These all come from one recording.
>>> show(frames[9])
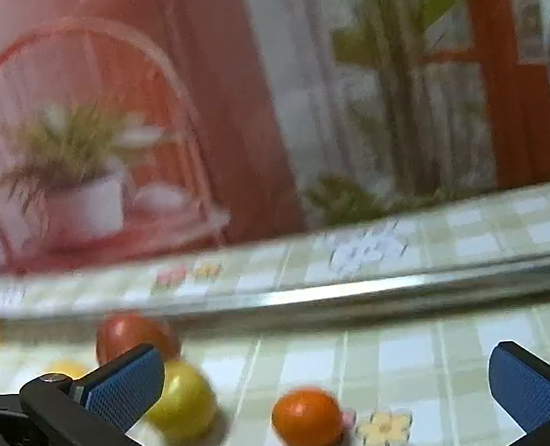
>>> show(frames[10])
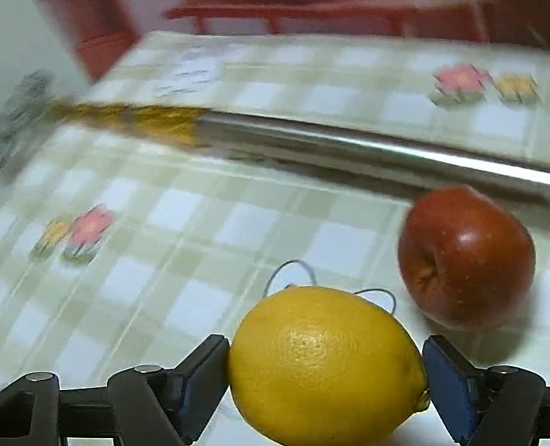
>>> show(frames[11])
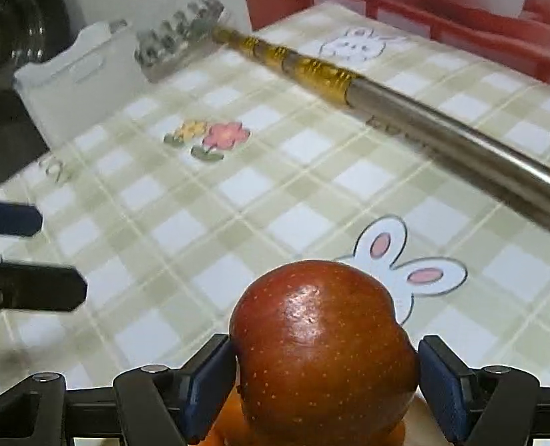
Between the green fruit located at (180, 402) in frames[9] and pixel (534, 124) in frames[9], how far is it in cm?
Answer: 58.9cm.
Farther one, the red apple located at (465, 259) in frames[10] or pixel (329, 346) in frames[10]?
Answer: The red apple located at (465, 259) in frames[10].
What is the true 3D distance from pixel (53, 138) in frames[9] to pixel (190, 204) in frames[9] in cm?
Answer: 24.2cm.
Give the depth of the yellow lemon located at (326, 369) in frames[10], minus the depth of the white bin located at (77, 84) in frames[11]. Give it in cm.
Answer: -99.9cm.
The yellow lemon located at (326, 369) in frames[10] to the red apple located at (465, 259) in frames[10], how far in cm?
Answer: 10.0cm.
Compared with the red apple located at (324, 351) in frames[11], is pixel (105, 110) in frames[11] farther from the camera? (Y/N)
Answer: Y.
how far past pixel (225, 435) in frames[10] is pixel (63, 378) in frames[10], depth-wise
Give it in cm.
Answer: 5.7cm.
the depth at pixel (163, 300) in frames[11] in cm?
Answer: 31.6cm.
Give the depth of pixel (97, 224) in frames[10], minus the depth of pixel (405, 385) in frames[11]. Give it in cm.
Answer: 25.0cm.
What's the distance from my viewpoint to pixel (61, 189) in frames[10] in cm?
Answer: 42.2cm.
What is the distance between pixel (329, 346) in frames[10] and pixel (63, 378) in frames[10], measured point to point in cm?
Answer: 23.8cm.
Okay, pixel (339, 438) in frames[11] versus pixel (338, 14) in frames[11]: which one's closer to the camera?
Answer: Pixel (339, 438) in frames[11].
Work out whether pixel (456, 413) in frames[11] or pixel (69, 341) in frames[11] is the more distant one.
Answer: Pixel (69, 341) in frames[11].
